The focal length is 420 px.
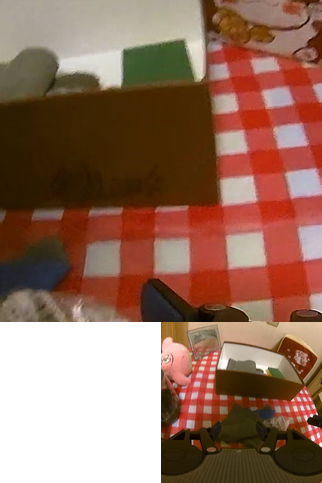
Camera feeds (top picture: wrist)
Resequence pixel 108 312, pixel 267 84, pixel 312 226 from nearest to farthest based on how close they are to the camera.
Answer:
pixel 108 312, pixel 312 226, pixel 267 84

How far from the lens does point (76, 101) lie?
26.3cm

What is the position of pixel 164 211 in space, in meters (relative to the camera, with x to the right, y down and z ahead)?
(0.004, 0.039, 0.337)

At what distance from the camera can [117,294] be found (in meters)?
0.293

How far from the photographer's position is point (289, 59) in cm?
45.0

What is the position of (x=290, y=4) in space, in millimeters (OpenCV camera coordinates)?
(139, -157, 401)

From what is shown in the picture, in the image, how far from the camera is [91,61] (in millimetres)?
506

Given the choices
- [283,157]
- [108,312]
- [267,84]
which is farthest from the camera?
[267,84]

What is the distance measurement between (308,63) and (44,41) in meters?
0.316

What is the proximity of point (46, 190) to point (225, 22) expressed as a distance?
27.9cm

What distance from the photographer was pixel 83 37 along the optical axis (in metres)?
0.499

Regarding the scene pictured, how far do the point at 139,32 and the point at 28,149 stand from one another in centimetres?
25.3

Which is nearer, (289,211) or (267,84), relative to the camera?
(289,211)

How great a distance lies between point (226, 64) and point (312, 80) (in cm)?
9.7

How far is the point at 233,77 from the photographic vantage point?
44.3 centimetres

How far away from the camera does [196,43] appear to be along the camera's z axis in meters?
0.494

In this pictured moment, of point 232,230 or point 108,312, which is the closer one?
point 108,312

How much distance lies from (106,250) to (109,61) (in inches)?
10.20

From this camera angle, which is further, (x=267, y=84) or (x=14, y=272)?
(x=267, y=84)

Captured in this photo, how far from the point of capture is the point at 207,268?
0.976 ft

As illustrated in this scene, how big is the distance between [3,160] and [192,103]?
0.494 ft

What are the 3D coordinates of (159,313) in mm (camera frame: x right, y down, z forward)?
(1, 42, 114)

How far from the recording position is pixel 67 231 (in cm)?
33.6
